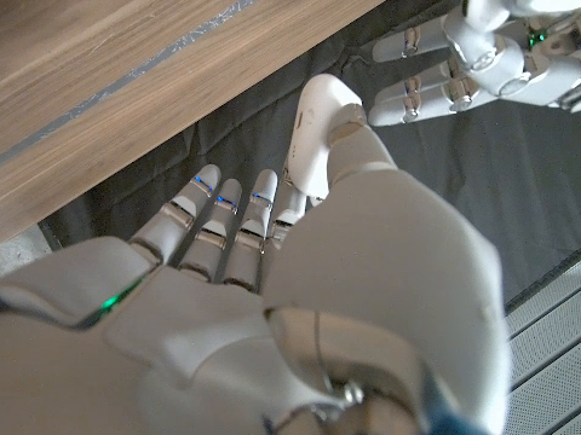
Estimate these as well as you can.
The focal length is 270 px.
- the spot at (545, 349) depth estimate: 145.5 cm
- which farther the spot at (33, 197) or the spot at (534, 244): The spot at (534, 244)
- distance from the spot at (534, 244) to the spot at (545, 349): 99.2 cm
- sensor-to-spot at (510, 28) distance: 19.6 cm
